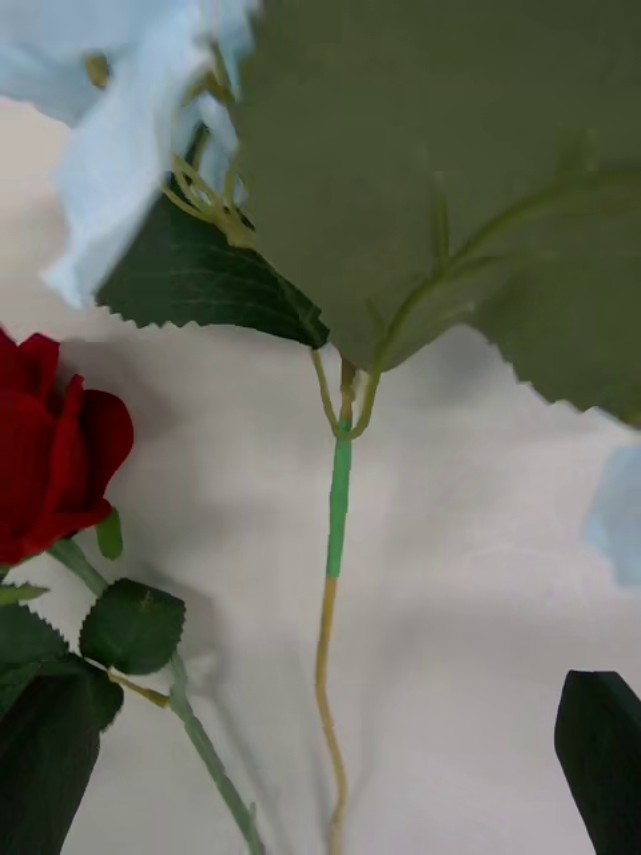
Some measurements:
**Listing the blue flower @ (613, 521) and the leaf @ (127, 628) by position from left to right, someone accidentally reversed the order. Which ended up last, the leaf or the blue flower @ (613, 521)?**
The leaf.

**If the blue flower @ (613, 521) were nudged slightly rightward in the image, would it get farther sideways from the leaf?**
Yes.

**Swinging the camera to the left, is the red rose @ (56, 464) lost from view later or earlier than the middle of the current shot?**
Later.

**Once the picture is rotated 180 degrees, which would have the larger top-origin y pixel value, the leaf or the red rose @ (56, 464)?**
The red rose.

